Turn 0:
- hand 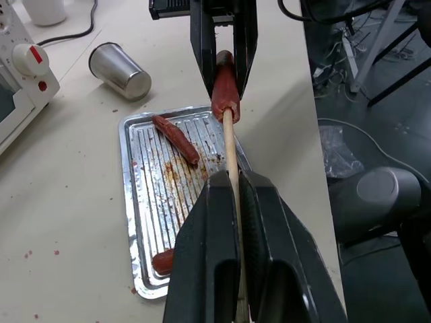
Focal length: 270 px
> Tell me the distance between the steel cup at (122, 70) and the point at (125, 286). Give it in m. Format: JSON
{"value_m": 0.272}
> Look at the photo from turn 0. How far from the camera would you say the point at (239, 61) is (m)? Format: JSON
{"value_m": 0.157}
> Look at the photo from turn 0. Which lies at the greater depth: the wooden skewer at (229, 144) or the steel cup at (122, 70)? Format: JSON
{"value": "steel cup"}
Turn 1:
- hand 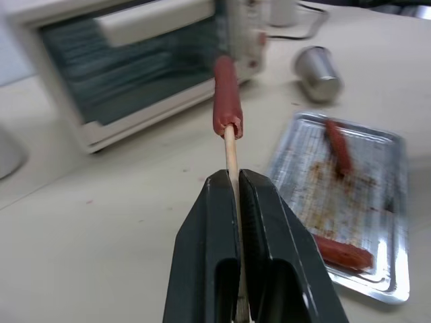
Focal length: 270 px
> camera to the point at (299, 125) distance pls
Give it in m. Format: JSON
{"value_m": 0.356}
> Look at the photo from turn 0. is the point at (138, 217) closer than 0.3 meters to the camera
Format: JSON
{"value": true}
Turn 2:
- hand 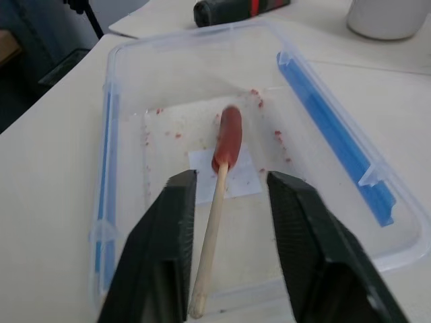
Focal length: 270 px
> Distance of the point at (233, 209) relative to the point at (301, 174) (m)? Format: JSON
{"value_m": 0.061}
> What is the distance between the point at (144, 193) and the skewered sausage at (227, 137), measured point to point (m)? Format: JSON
{"value_m": 0.080}
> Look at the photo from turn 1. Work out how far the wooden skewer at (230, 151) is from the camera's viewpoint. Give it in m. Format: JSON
{"value_m": 0.110}
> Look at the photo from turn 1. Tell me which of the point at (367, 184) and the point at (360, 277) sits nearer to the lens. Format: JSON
{"value": "point at (360, 277)"}
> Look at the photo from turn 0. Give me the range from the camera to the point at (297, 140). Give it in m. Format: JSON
{"value_m": 0.327}
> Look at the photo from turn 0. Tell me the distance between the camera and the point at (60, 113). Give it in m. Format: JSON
{"value_m": 0.380}
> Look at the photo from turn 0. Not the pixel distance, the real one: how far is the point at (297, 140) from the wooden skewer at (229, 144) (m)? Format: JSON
{"value_m": 0.240}
